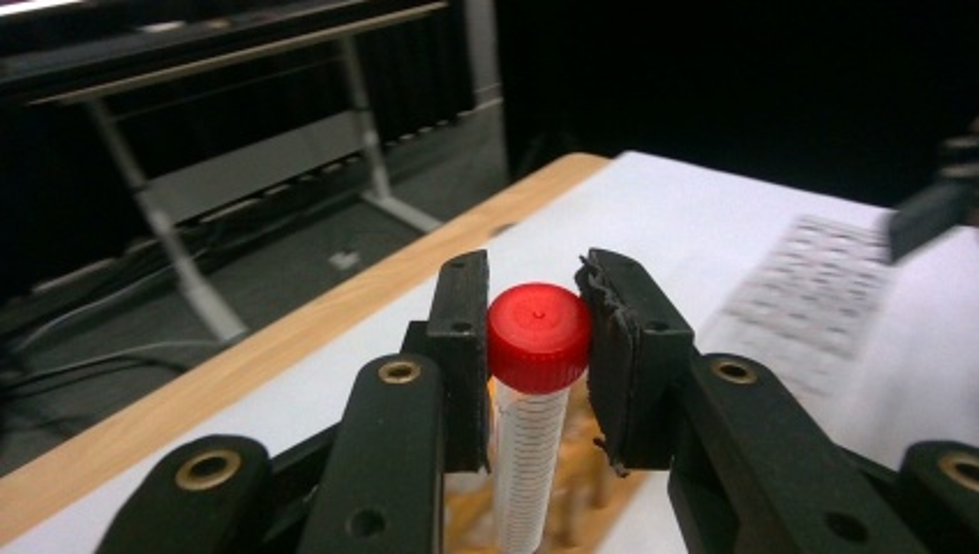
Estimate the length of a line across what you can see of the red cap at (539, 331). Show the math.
True span ≈ 2.1 cm
Edge pixels: (539, 285), (539, 393)
Span in pixels = 393 - 285 = 108 px
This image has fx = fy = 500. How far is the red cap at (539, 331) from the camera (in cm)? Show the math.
Distance from the camera = focal length · true span / span in pixels = 500 · 2.1 / 108 = 9.7 cm
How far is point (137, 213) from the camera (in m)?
1.86
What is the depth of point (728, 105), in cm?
108.7
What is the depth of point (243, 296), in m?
1.61
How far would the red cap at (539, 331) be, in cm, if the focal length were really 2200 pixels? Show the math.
Distance from the camera = focal length · true span / span in pixels = 2200 · 2.1 / 108 = 42.8 cm
